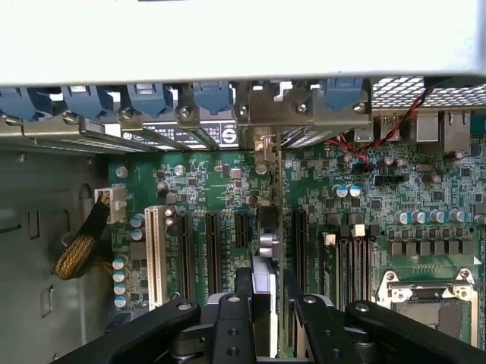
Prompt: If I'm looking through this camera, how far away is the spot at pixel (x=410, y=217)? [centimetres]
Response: 22

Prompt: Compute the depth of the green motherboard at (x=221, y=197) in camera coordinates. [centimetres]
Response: 22

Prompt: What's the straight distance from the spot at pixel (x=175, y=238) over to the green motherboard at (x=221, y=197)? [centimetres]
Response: 4

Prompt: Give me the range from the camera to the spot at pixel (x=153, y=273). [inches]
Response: 8

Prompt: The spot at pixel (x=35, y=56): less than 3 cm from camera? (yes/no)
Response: no

